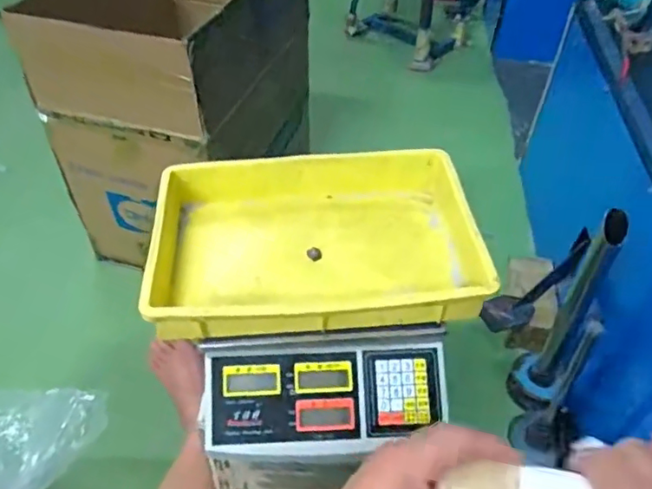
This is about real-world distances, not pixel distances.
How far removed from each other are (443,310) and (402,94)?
1.737 m

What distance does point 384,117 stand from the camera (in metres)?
2.231

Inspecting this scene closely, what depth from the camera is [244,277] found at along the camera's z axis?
2.128 feet

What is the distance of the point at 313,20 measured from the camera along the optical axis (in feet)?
6.915

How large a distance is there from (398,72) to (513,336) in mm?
1309

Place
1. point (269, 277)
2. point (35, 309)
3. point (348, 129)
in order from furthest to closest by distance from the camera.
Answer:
point (348, 129) > point (35, 309) > point (269, 277)

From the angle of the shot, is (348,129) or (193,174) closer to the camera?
(193,174)

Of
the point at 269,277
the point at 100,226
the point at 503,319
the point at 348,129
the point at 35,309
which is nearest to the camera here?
the point at 269,277

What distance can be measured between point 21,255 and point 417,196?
1714mm

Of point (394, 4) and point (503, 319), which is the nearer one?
point (503, 319)

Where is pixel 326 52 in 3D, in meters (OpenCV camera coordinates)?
(0.001, -0.741, 2.171)

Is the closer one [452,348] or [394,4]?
[452,348]

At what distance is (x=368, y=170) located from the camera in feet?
2.419

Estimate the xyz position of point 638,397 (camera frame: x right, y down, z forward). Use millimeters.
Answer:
(508, 249, 926)

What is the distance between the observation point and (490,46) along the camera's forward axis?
1.991 meters

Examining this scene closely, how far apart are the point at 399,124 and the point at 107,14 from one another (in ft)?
4.051

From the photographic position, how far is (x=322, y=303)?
23.89 inches

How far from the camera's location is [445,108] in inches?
83.94

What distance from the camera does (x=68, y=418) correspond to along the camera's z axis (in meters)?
0.684

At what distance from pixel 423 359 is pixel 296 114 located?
0.868 metres

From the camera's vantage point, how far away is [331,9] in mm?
2103

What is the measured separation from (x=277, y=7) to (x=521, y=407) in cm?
90.1

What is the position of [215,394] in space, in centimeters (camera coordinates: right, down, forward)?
(-11.9, 16.1, 60.1)
